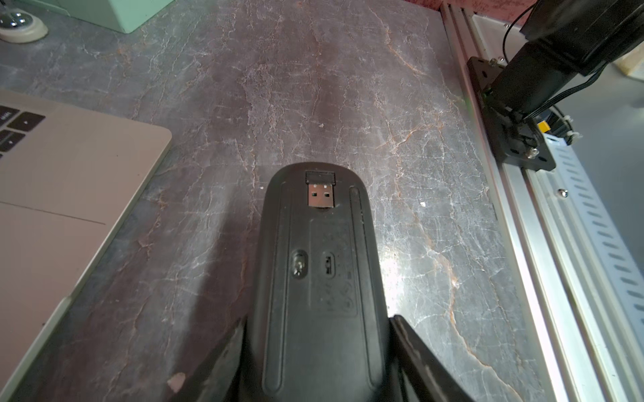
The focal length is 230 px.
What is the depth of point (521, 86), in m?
0.255
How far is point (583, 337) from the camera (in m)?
0.177
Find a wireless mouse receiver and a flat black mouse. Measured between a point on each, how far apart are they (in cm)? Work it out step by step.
Wireless mouse receiver: pixel (321, 190), depth ≈ 10.9 cm
Flat black mouse: pixel (321, 260), depth ≈ 9.0 cm
Offset across the image ≈ 2.7 cm
Depth offset = 10.9 - 9.0 = 1.9 cm
Straight-line distance = √(offset across the image² + depth offset²) = √(2.7² + 1.9²) = 3.3 cm
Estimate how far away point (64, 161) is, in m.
0.164
